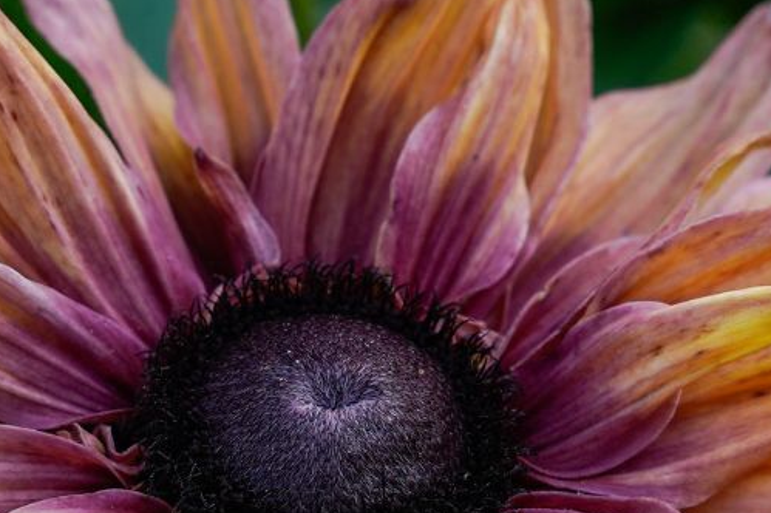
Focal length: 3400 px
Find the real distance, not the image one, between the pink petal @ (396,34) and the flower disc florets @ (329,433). about 2.2 cm
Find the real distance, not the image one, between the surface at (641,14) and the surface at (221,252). about 7.3 cm
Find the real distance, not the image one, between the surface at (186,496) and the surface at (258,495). about 0.4 cm
